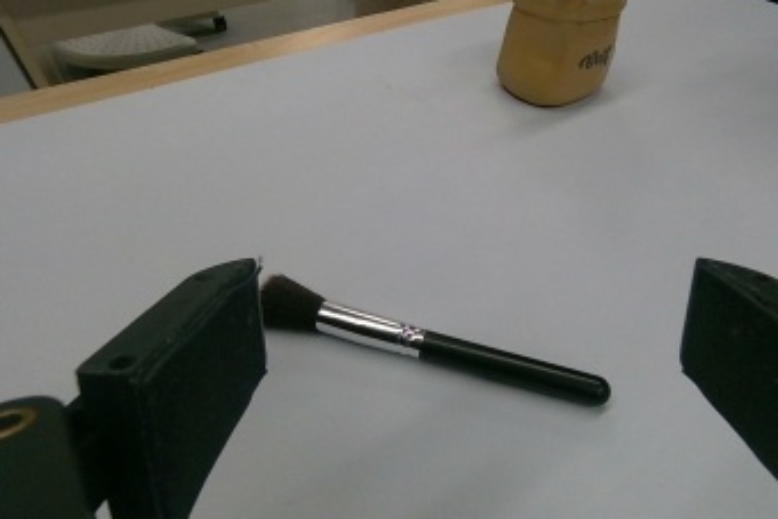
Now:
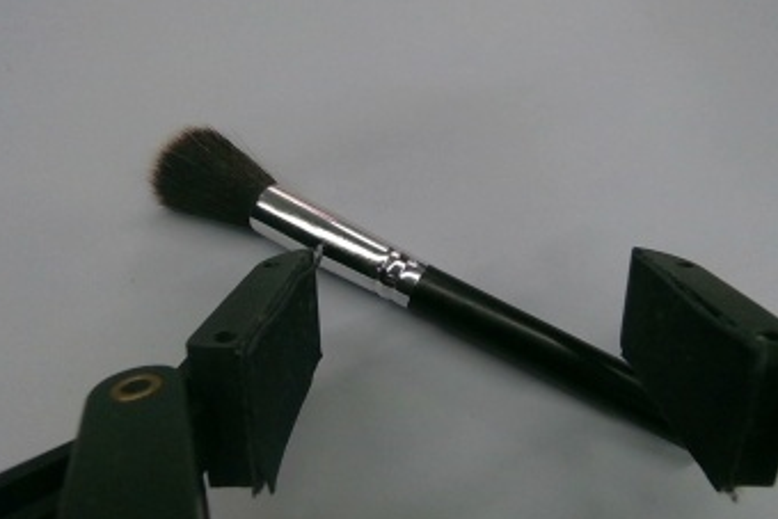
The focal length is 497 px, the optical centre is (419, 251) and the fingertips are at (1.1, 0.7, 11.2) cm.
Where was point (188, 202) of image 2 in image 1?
[275, 320]
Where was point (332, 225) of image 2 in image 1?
[365, 316]
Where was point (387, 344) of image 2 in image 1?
[405, 384]
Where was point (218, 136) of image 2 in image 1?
[287, 278]
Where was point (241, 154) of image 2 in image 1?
[302, 286]
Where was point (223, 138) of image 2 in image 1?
[290, 279]
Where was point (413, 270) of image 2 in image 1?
[418, 334]
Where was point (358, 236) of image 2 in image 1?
[381, 320]
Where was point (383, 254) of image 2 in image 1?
[399, 328]
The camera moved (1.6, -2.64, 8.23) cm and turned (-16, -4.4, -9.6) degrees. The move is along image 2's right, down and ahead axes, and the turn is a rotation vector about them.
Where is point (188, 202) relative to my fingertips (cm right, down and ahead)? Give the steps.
Same point in image 1: (275, 320)
Lens distortion: small
Without the rotation = (275, 320) rotated by (16, 4.4, 9.6) degrees = (317, 159)
Disparity in x = 317 - 188 = 129 px
Pixels from centre = 317 - 419 = -102 px
Depth = (focal length * move right - pixels from centre * move ahead) / disparity = (497 * 1.6 - (-102) * 8.23) / 129 = (795.2 - (-839.46)) / 129 = 1634.66 / 129 = 12.7 cm
Right of the camera = (x - centre x) * depth / focal length = (188 - 419) * 12.7 / 497 = -5.9 cm
Down from the camera = (y - centre y) * depth / focal length = (202 - 251) * 12.7 / 497 = -1.3 cm
Offset = (right, down, depth) - fingertips = (-5.9, -1.3, 12.7) - (1.1, 0.7, 11.2) = (-7.0, -2.0, 1.5) cm
Would closing now pinch that exact spot? no
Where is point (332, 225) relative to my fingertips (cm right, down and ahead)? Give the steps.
Same point in image 1: (365, 316)
Lens distortion: small
Without the rotation = (365, 316) rotated by (16, 4.4, 9.6) degrees = (405, 170)
Disparity in x = 405 - 332 = 73 px
Pixels from centre = 405 - 419 = -14 px
Depth = (focal length * move right - pixels from centre * move ahead) / disparity = (497 * 1.6 - (-14) * 8.23) / 73 = (795.2 - (-115.22)) / 73 = 910.42 / 73 = 12.5 cm
Right of the camera = (x - centre x) * depth / focal length = (332 - 419) * 12.5 / 497 = -2.2 cm
Down from the camera = (y - centre y) * depth / focal length = (225 - 251) * 12.5 / 497 = -0.7 cm
Offset = (right, down, depth) - fingertips = (-2.2, -0.7, 12.5) - (1.1, 0.7, 11.2) = (-3.3, -1.4, 1.3) cm
Would closing now pinch that exact spot? no
